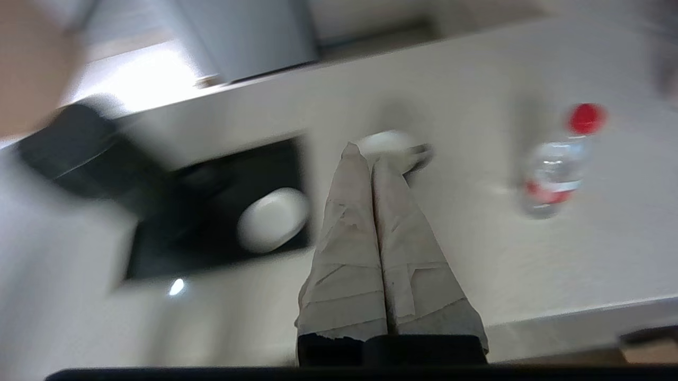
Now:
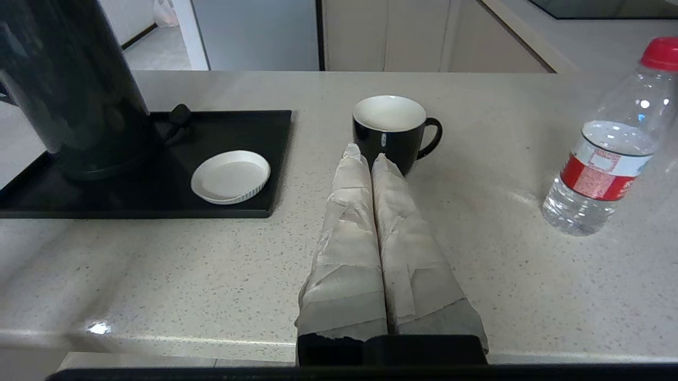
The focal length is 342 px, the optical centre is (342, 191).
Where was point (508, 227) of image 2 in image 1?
[489, 221]
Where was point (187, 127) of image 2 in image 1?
[222, 171]
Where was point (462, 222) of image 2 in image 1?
[453, 223]
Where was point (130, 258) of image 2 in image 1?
[230, 301]
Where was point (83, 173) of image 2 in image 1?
[167, 239]
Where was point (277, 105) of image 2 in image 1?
[285, 127]
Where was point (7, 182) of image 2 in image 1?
[121, 257]
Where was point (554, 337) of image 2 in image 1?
[520, 306]
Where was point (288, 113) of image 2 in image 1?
[298, 138]
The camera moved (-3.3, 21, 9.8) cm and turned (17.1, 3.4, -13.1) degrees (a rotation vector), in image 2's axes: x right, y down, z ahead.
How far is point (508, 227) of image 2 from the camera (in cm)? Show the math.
In image 1: (489, 221)
Lens distortion: small
Without the rotation = (489, 221) rotated by (-17.1, -3.4, 13.1) degrees = (454, 361)
Shift in y = 361 - 227 = 134 px
Pixels from centre = 361 - 191 = 170 px
Depth = (focal length · move down - pixels from centre · move ahead) / shift = (342 · 21 - 170 · 9.8) / 134 = (7182 - 1666) / 134 = 5516 / 134 = 41.2 cm
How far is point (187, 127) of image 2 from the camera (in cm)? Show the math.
In image 1: (222, 171)
Lens distortion: small
Without the rotation = (222, 171) rotated by (-17.1, -3.4, 13.1) degrees = (193, 244)
Shift in y = 244 - 127 = 117 px
Pixels from centre = 244 - 191 = 53 px
Depth = (focal length · move down - pixels from centre · move ahead) / shift = (342 · 21 - 53 · 9.8) / 117 = (7182 - 519.4) / 117 = 6662.6 / 117 = 56.9 cm
